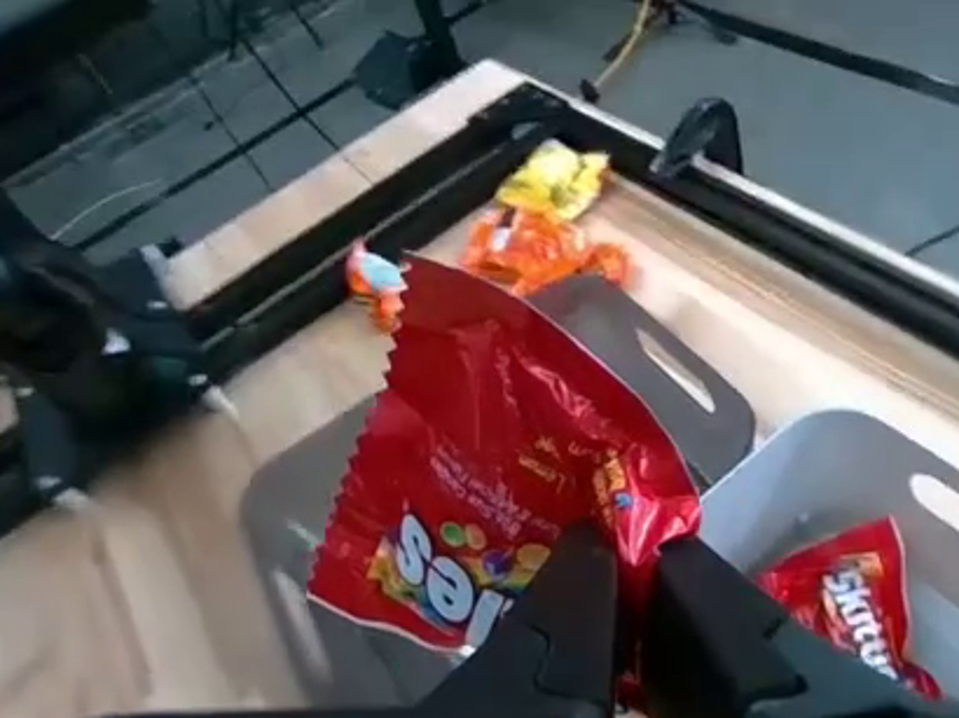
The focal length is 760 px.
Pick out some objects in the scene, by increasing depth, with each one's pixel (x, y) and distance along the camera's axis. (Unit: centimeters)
- orange candy wrapper: [525, 251], 48.7 cm
- orange candy wrapper: [373, 279], 50.3 cm
- yellow candy wrapper: [560, 181], 51.6 cm

